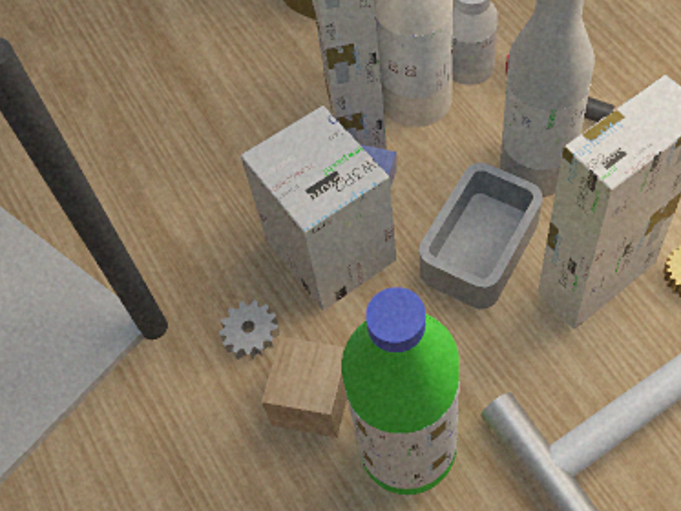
Tell me the distance between the block @ (305, 387) and the hammer @ (658, 395). (in cm)
23.6cm

In the actual world, the point at (26, 371) is how far from the bottle @ (548, 72)? (in cm)
42.1cm

What's the depth of the block @ (305, 387) in this frame? (in cm)
64.0cm

Report the depth value at the hammer @ (658, 395). (in cm)
63.4cm

Find the depth of the bottle @ (548, 72). (in cm)
61.7cm

Tell me which of the point at (294, 161) and the point at (417, 134) sits nearer to the lens.
The point at (294, 161)

So is the point at (271, 333) further from the camera than 200cm, would you say?
No

